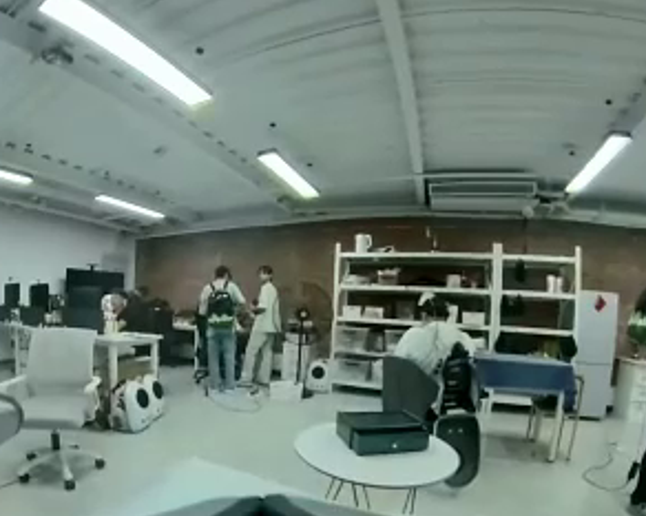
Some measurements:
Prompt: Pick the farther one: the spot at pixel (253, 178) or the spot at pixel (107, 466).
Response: The spot at pixel (253, 178)

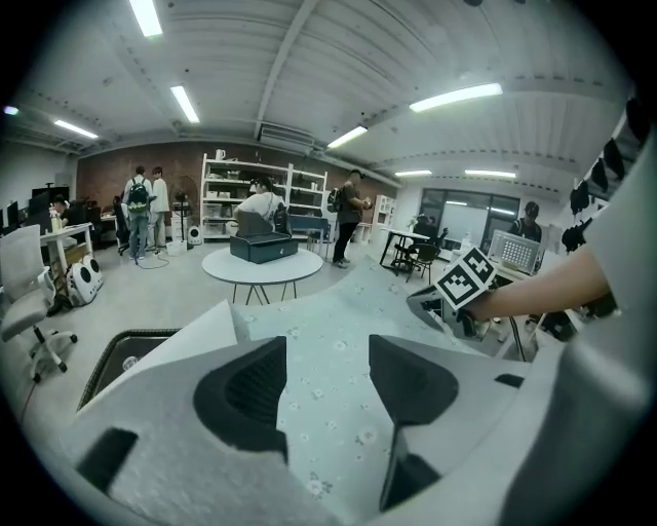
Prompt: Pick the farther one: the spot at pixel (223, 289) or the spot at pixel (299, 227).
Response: The spot at pixel (299, 227)

